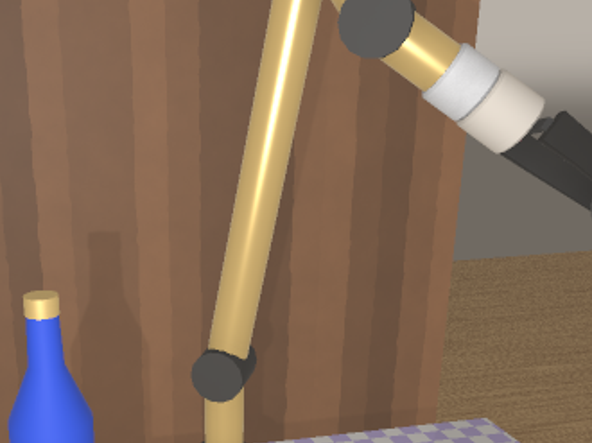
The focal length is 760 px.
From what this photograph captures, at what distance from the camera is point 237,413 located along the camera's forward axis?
868 mm

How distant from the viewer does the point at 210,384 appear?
844mm

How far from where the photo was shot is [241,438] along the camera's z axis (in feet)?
2.891

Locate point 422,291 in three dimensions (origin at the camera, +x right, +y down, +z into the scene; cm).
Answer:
(18.9, 11.0, 120.1)

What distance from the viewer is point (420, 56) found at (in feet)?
2.324

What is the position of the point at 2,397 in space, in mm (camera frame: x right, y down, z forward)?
(-412, 246, 998)

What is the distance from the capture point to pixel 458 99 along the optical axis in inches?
28.14

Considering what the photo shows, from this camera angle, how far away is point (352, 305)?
1.164m

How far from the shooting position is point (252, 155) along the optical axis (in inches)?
31.46

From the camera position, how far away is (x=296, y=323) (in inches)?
44.78

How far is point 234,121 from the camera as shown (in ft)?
3.431
